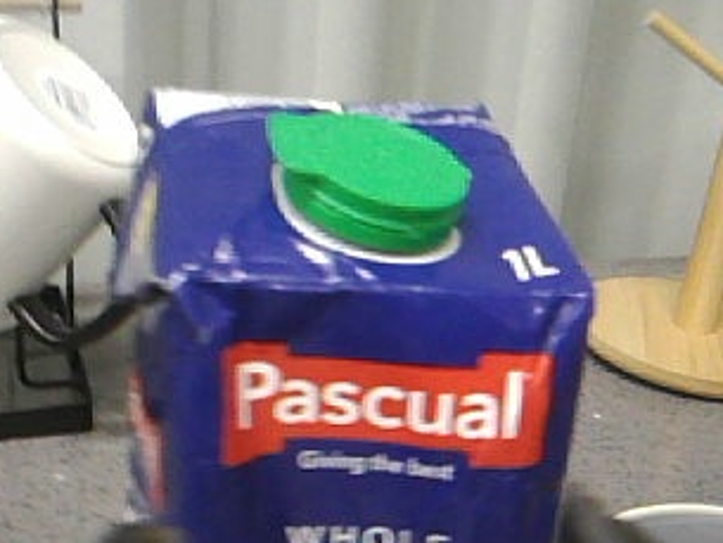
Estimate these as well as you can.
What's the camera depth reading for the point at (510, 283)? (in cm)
18.7 cm

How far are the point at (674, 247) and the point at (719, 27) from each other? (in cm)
14.3 cm

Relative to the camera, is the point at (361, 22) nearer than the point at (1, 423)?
no

